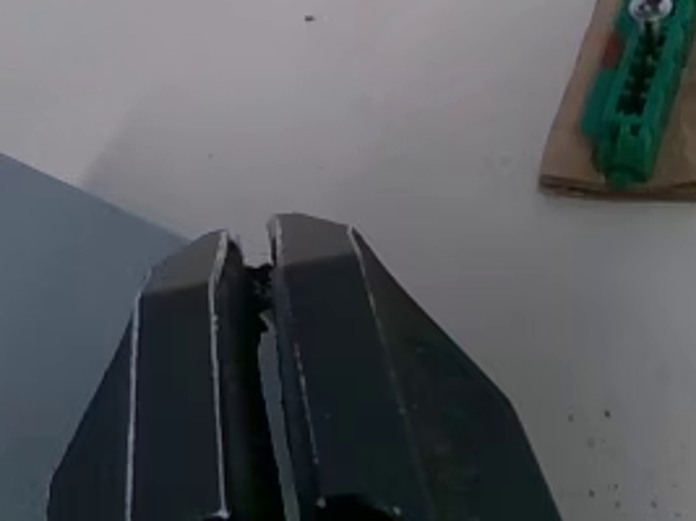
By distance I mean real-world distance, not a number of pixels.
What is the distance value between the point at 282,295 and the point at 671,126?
0.370ft

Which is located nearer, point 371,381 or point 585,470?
point 371,381

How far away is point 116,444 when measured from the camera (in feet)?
0.23

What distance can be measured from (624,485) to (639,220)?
46 millimetres

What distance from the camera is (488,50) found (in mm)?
206

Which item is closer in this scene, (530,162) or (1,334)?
(1,334)

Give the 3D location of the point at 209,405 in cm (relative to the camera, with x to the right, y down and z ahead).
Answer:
(-1.0, 1.0, 7.2)

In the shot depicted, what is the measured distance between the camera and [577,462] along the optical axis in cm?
16.0

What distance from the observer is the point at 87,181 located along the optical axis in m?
0.20

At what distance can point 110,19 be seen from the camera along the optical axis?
22.7 cm

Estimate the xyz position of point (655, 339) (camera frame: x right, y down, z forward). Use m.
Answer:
(0.047, 0.012, 0.170)

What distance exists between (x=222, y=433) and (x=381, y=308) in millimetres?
17

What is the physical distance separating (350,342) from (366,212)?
0.376ft

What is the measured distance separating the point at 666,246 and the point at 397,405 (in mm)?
119

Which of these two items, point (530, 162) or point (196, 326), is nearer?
point (196, 326)

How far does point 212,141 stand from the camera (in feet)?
0.67

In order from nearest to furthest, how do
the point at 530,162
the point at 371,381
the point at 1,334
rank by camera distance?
1. the point at 371,381
2. the point at 1,334
3. the point at 530,162

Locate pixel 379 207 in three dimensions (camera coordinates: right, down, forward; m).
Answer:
(0.005, -0.010, 0.190)

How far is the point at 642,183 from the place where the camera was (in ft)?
0.57

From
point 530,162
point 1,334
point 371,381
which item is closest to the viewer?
point 371,381

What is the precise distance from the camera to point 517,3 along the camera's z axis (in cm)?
21.2

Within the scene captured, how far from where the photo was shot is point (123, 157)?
204mm
